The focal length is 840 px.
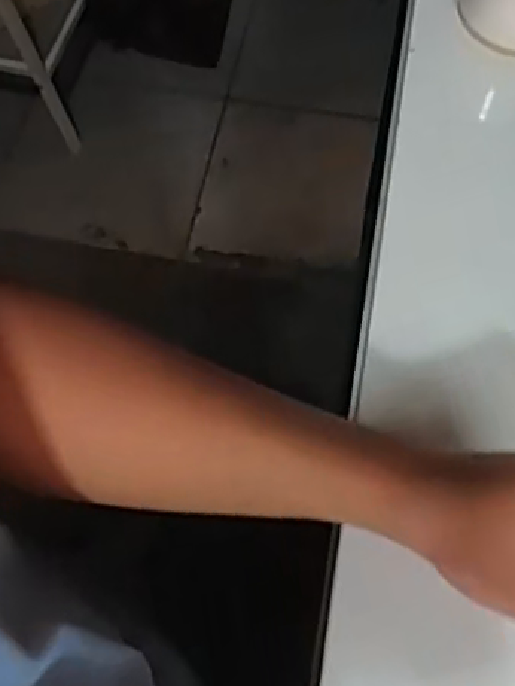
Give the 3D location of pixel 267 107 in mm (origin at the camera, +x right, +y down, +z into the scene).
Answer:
(19, -468, 1641)

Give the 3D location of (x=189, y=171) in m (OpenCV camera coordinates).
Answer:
(-0.133, -0.336, 1.632)

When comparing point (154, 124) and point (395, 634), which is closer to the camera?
point (395, 634)

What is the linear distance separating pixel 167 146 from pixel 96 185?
0.528ft

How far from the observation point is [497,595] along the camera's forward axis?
14.83 inches

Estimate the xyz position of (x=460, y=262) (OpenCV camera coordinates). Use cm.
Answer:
(13.6, -5.4, 55.8)

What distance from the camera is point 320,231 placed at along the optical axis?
1569mm

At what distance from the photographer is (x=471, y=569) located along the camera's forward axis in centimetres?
37.7

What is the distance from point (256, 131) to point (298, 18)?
283 mm

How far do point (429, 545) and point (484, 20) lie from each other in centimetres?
39.0

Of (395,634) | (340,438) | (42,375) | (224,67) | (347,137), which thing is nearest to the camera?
(42,375)

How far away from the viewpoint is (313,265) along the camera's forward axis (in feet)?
5.153

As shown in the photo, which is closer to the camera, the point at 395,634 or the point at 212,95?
the point at 395,634

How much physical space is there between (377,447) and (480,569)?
0.067 m

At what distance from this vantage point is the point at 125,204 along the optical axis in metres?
1.640

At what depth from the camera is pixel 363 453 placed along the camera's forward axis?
38.3 centimetres

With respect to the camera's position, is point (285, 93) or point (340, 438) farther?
point (285, 93)

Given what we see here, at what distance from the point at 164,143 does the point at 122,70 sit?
23.2 centimetres

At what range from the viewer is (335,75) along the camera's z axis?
4.995 feet

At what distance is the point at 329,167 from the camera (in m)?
1.574

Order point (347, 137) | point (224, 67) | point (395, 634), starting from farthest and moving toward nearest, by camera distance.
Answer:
1. point (224, 67)
2. point (347, 137)
3. point (395, 634)

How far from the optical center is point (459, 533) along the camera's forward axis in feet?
1.236

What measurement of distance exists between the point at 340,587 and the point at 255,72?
54.21 inches
